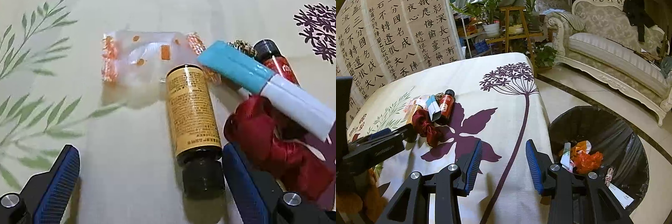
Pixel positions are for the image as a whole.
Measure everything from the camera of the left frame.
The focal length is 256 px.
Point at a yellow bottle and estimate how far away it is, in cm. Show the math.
Location: (191, 113)
Opposite edges: (170, 138), (217, 127)
Size in pixels = sqrt((217 - 170)^2 + (138 - 127)^2) = 48 px
True size ≈ 2.4 cm
Depth = focal length * true size / size in pixels = 256 * 2.4 / 48 = 12.8 cm
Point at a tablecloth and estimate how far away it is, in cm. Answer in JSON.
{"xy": [1, 13], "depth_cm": 21.3}
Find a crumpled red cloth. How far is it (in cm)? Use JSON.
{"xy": [276, 150], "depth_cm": 11.2}
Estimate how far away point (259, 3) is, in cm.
23.4
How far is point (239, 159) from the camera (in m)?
0.10
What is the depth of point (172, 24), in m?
0.20
